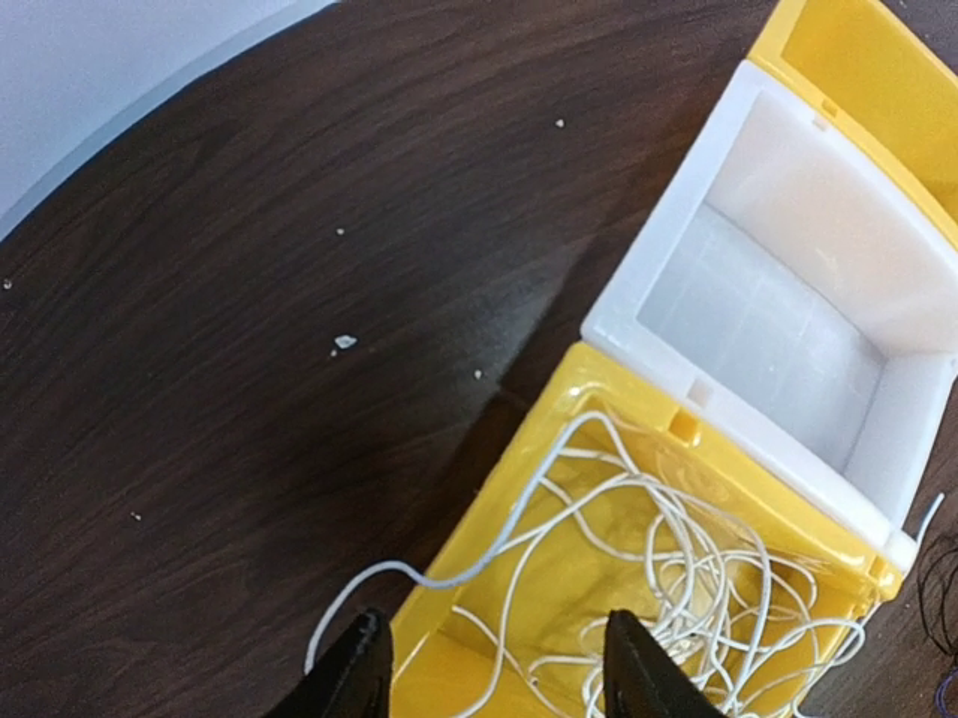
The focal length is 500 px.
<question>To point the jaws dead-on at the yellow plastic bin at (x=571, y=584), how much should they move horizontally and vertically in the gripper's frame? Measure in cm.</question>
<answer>right: 3.0, down: 6.9</answer>
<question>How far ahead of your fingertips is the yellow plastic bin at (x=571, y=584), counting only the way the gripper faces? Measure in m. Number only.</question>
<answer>0.076</answer>
